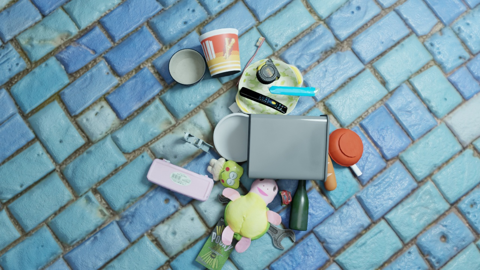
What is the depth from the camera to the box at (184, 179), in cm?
105.5
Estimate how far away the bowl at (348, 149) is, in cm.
105.5
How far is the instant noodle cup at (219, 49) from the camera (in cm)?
105.9
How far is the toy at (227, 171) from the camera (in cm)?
104.8
